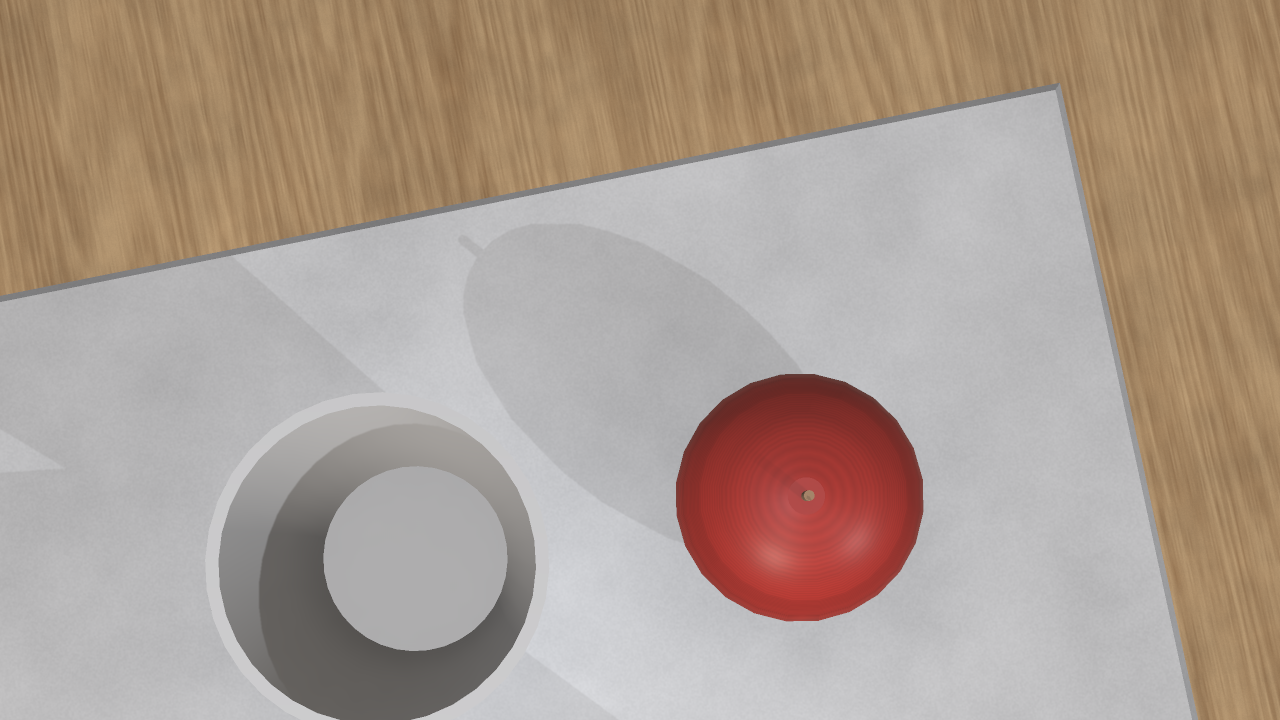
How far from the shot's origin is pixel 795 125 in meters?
1.463

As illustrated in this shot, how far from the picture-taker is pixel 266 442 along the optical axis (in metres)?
0.533

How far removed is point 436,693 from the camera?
0.552m

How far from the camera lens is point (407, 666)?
1.954 feet

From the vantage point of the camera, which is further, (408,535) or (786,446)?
(408,535)

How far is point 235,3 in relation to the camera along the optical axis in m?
1.469

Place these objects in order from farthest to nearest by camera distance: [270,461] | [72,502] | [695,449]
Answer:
[72,502] → [695,449] → [270,461]

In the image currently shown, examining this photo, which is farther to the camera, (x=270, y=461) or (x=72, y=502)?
(x=72, y=502)

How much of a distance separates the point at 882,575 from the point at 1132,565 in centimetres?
8.2

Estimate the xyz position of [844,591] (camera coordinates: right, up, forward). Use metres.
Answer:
(0.050, -0.057, 0.574)

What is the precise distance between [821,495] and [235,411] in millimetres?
164

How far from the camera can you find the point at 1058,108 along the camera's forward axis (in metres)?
0.630

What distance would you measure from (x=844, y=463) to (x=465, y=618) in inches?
4.55

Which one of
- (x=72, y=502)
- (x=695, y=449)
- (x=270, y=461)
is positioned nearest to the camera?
(x=270, y=461)

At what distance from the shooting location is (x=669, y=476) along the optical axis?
0.624 metres

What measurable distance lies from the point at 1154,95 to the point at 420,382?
3.066 feet

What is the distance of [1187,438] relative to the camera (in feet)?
4.751

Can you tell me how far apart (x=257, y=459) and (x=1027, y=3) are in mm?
1020

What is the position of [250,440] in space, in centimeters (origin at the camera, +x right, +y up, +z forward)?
(-10.3, -2.1, 62.5)

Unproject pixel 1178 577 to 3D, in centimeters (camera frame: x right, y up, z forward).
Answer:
(33.0, -13.3, 144.2)

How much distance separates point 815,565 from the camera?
56.8cm

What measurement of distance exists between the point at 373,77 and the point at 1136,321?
1.630 feet
